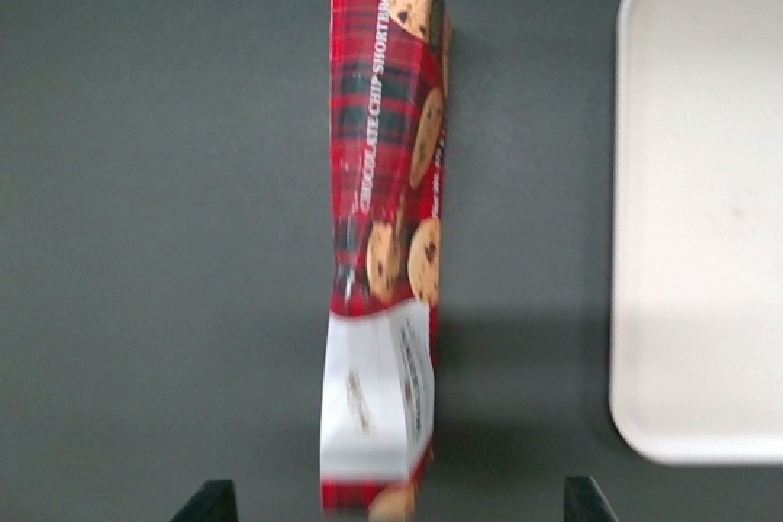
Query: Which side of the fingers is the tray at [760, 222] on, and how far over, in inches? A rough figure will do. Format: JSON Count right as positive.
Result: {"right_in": 7}
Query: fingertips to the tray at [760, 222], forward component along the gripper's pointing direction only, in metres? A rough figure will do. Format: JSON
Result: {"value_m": 0.16}
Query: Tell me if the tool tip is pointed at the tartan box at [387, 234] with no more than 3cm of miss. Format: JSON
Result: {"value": false}
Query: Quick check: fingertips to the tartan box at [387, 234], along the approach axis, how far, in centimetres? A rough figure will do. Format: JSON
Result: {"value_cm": 8}
